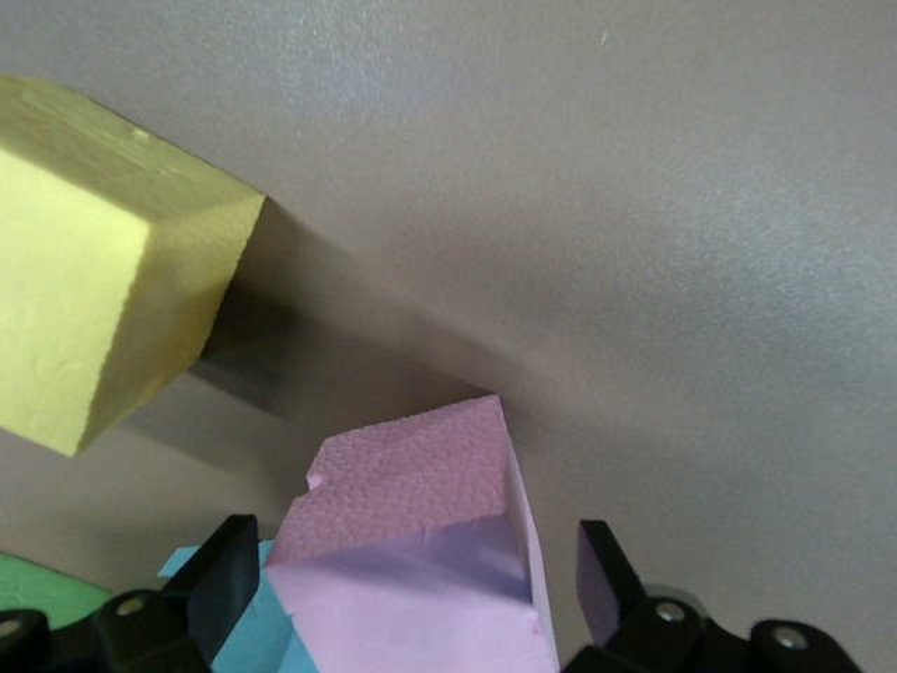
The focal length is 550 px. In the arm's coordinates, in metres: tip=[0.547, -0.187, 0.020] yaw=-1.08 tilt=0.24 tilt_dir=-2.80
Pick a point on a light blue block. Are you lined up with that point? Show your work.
Light blue block: at (262, 644)
Spot straight below the gripper: (418, 547)
Error right in the picture ~ -0.044 m
Error up in the picture ~ -0.021 m
Picture right, in the arm's axes = (cos(yaw), sin(yaw)) = (cos(-1.08), sin(-1.08)) = (0.471, -0.882)
Picture up, in the arm's axes = (-sin(yaw), cos(yaw)) = (0.882, 0.471)
Move = error right * picture right + error up * picture up = -0.044 * (0.471, -0.882) + (-0.021) * (0.882, 0.471) = (-0.039, 0.029) m
Goal = tip + move = (0.547, -0.187) + (-0.039, 0.029) = (0.508, -0.158) m
Length of the move = sqrt((-0.039)**2 + 0.029**2) = 0.049 m
Lined up (within 0.02 m)? 0.049 >= 0.02, so no
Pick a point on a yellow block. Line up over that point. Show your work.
Yellow block: at (126, 232)
Spot straight below the gripper: (418, 547)
Error right in the picture ~ -0.048 m
Error up in the picture ~ 0.099 m
Picture right, in the arm's axes = (cos(yaw), sin(yaw)) = (cos(-1.08), sin(-1.08)) = (0.471, -0.882)
Picture up, in the arm's axes = (-sin(yaw), cos(yaw)) = (0.882, 0.471)
Move = error right * picture right + error up * picture up = -0.048 * (0.471, -0.882) + 0.099 * (0.882, 0.471) = (0.065, 0.089) m
Goal = tip + move = (0.547, -0.187) + (0.065, 0.089) = (0.612, -0.098) m
Length of the move = sqrt(0.065**2 + 0.089**2) = 0.110 m
Lined up before moving (within 0.02 m)? 0.110 >= 0.02, so no
